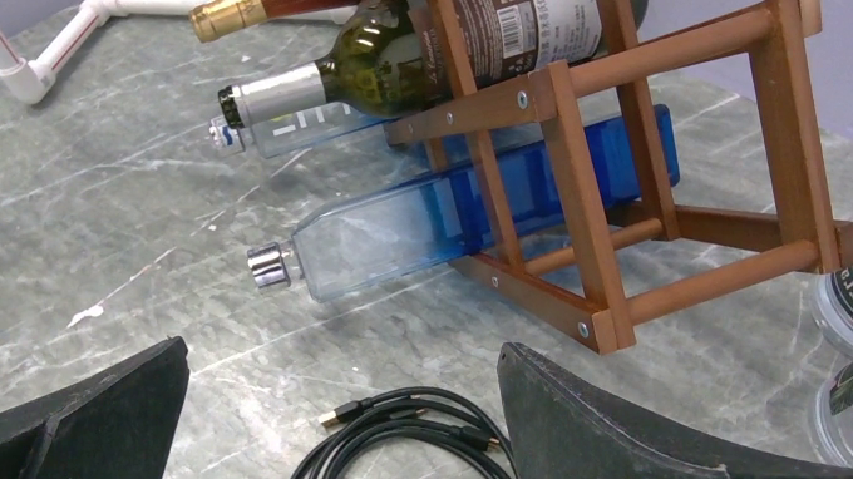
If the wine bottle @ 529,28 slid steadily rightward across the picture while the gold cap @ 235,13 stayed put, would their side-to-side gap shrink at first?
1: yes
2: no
2: no
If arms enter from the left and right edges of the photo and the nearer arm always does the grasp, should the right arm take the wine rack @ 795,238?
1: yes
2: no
1: yes
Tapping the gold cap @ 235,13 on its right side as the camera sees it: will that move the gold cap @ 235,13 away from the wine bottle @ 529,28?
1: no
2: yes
2: yes
